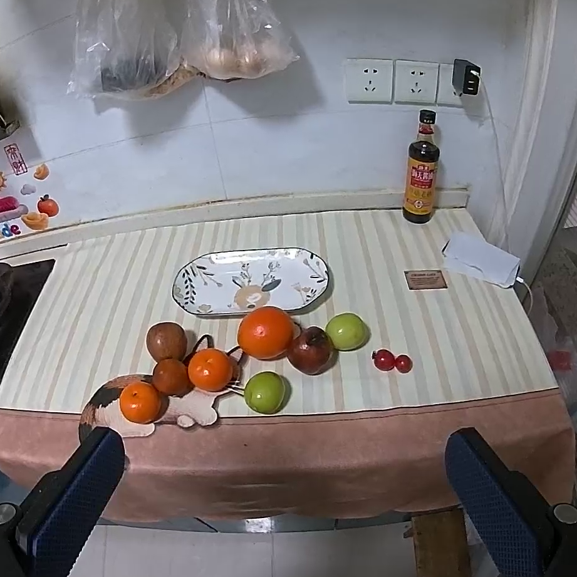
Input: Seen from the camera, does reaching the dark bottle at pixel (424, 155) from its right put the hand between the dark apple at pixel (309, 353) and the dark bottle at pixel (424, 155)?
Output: no
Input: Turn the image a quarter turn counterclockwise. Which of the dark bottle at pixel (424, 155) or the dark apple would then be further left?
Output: the dark bottle
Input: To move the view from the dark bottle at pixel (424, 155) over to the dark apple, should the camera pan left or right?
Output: left
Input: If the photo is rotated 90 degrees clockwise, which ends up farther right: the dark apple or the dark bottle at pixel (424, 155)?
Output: the dark bottle
